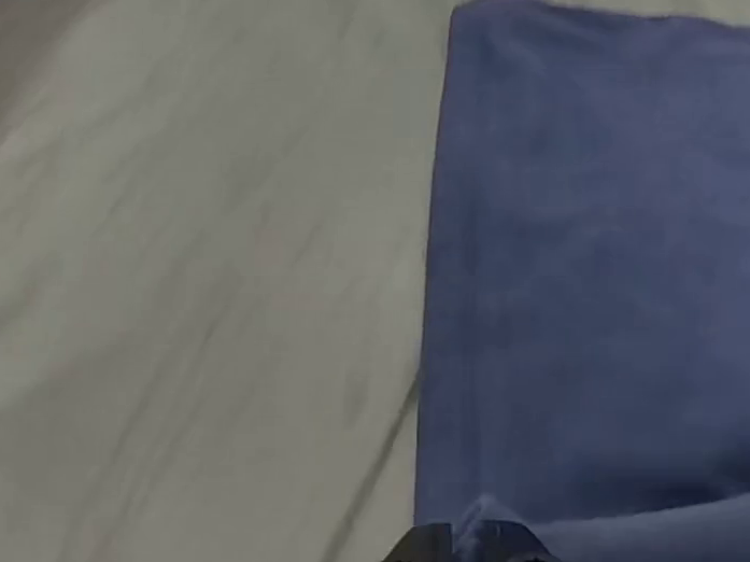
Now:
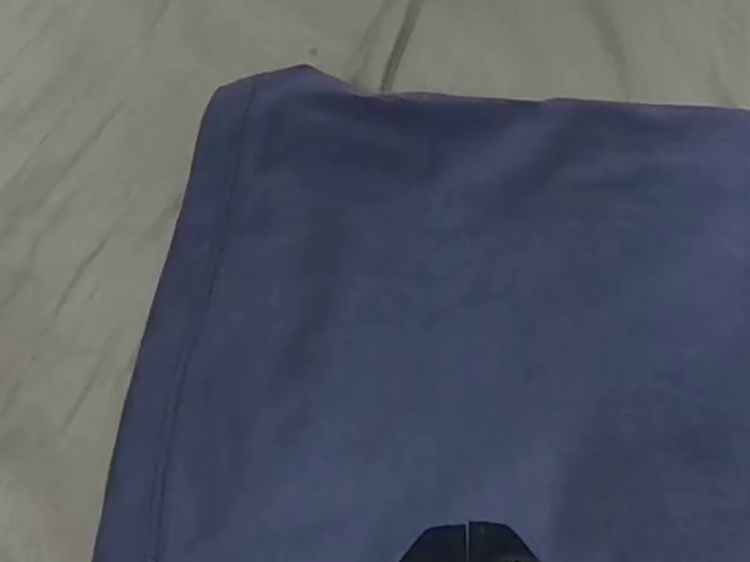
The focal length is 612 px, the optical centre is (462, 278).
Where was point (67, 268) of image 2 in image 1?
[304, 224]
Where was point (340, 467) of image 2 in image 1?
[562, 361]
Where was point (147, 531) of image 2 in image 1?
[405, 417]
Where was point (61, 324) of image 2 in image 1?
[306, 266]
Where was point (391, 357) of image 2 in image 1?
[590, 285]
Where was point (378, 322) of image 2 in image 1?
[576, 260]
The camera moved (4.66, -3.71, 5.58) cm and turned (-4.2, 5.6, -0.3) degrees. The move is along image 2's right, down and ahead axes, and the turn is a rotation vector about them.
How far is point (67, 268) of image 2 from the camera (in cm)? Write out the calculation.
Same point in image 1: (304, 224)
Lens distortion: too large to triangulate
Estimated depth ≈ 18.3 cm
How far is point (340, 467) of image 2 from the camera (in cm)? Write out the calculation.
Same point in image 1: (562, 361)
Lens distortion: too large to triangulate
Estimated depth ≈ 15.7 cm
